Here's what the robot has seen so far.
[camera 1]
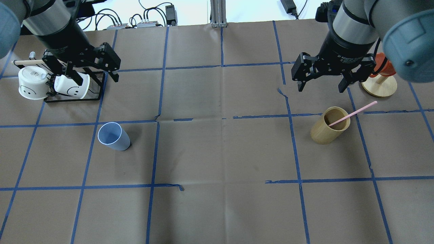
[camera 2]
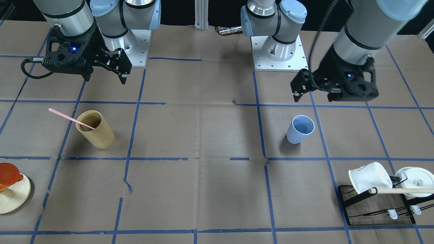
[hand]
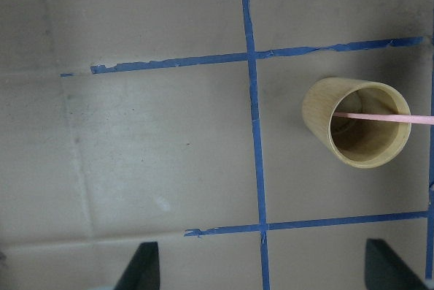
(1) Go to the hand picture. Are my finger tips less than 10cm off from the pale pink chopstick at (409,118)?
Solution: no
